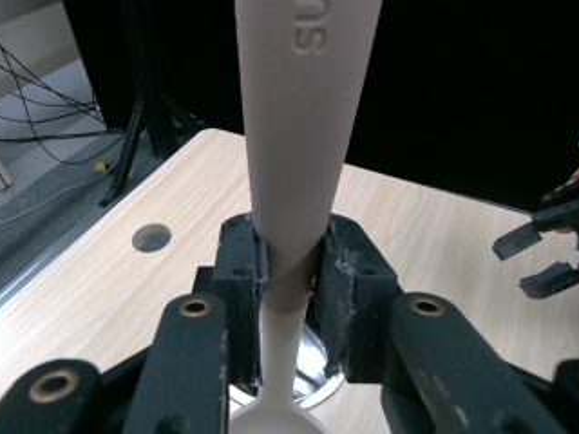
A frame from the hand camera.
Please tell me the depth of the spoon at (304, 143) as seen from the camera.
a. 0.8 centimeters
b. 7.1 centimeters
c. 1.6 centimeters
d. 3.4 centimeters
b. 7.1 centimeters
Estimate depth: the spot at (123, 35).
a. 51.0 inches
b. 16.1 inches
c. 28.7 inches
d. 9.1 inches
a. 51.0 inches
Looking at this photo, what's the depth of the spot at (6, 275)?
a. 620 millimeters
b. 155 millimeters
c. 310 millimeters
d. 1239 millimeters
d. 1239 millimeters
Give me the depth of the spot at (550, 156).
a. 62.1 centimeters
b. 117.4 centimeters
b. 117.4 centimeters
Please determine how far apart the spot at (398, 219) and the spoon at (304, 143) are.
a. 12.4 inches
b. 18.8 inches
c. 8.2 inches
b. 18.8 inches
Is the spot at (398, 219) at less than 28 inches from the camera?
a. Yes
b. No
a. Yes
